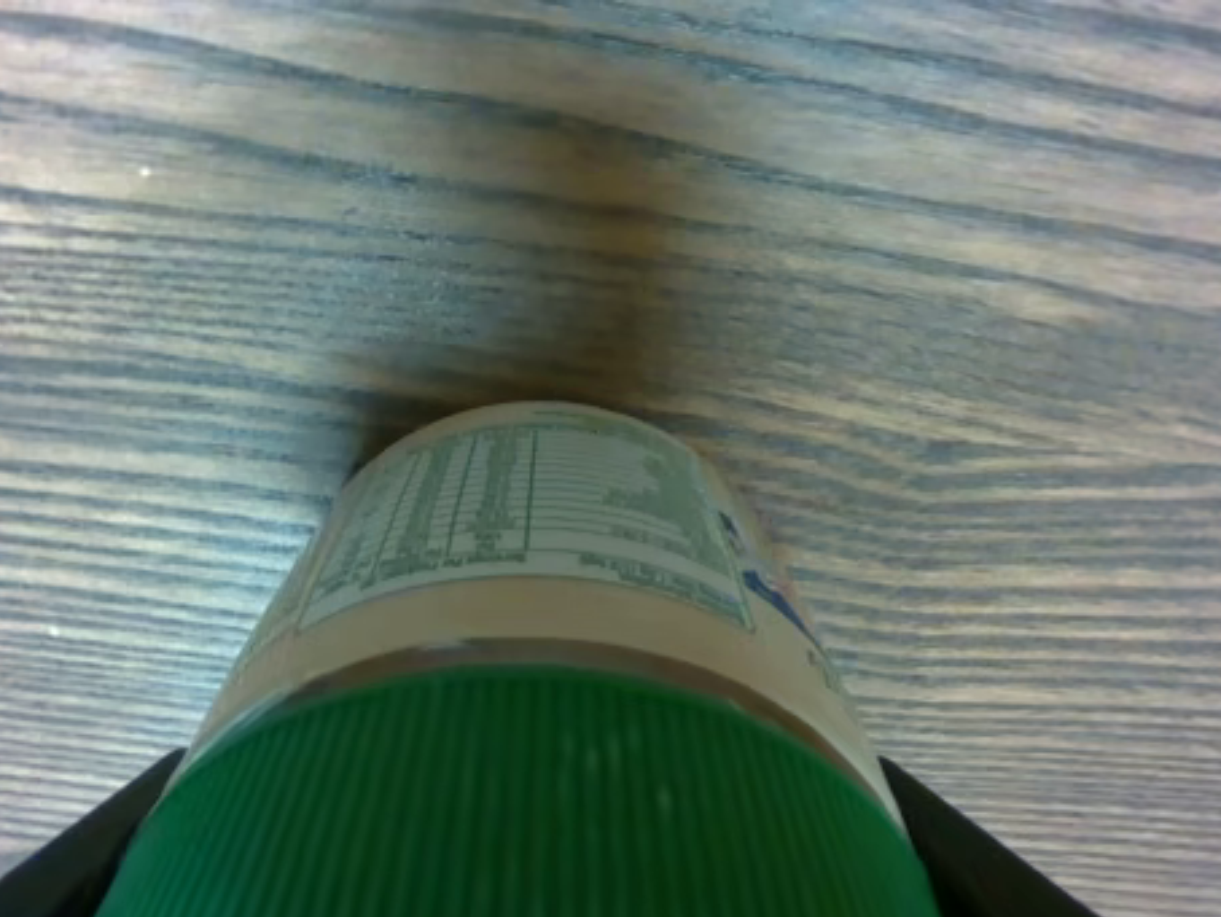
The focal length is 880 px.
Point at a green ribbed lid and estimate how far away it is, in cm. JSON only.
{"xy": [498, 816], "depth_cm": 5.4}
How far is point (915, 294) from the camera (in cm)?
11.0
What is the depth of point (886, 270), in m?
0.109
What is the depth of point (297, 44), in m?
0.101
